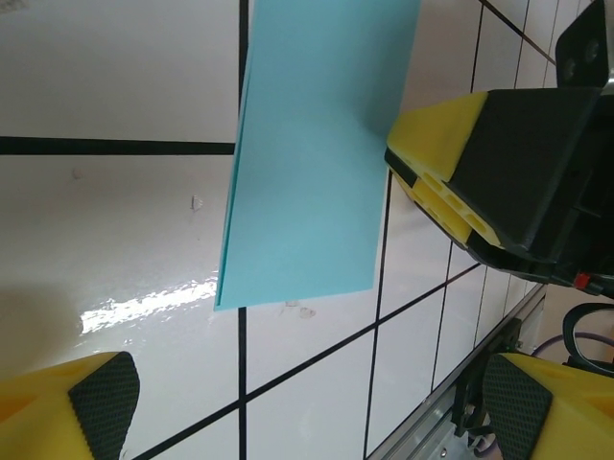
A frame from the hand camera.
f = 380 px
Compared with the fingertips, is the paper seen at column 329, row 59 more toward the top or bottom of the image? The paper seen at column 329, row 59 is nearer the top of the image than the fingertips.
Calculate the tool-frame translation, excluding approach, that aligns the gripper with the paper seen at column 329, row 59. Move the gripper 0.8 cm right and 6.7 cm up.
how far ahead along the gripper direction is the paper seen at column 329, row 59 10.0 cm or so.
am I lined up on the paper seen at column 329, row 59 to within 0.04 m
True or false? false
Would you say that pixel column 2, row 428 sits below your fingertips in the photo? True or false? True.
